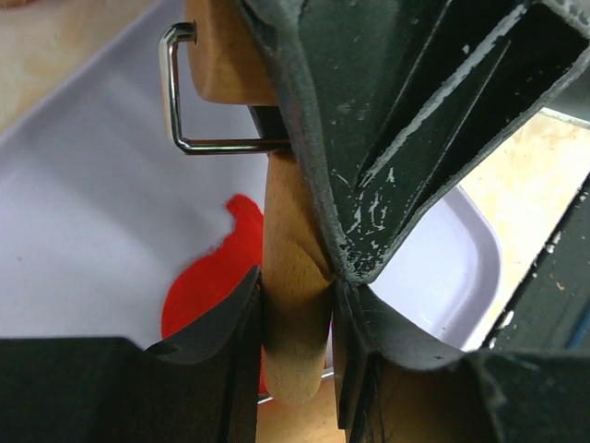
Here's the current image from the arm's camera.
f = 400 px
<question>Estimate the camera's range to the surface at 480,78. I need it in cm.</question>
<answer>It's roughly 8.4 centimeters from the lens.</answer>
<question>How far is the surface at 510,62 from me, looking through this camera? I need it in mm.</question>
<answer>Maybe 82 millimeters.</answer>
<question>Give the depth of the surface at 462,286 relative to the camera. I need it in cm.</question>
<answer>22.9 centimeters, roughly.</answer>
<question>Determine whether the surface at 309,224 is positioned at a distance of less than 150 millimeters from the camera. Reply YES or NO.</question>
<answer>YES.</answer>
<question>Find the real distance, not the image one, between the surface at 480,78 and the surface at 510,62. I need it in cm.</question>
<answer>That's roughly 0.6 centimeters.</answer>
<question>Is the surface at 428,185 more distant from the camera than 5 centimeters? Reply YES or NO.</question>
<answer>YES.</answer>
